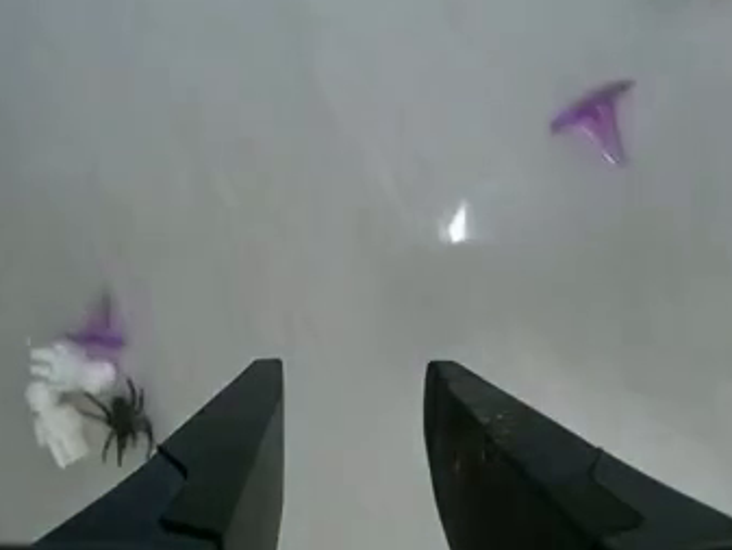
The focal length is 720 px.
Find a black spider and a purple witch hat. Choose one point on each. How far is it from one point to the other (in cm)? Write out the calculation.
Black spider: at (122, 416), depth ≈ 27.4 cm
Purple witch hat: at (591, 114), depth ≈ 20.5 cm
Gap in the image plane ≈ 18.2 cm
Depth gap = 27.4 − 20.5 = 6.9 cm
Straight-line distance = √(gap in the image plane² + depth gap²) = √(18.2² + 6.9²) = 19.5 cm
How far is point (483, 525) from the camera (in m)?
0.085
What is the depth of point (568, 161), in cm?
20.9
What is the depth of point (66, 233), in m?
0.276
